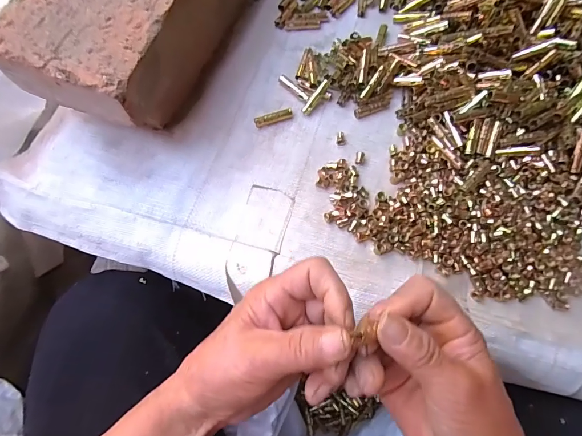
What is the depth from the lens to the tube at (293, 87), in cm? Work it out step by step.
Edges: (279, 76), (308, 99)
Actual span parallel to the image plane ≈ 3.9 cm
Span in pixels = √((308 − 279)² + (99 − 76)²) = 37 px
Focal length ≈ 350 px
Depth = focal length × actual span / span in pixels = 350 × 3.9 / 37 = 36.9 cm
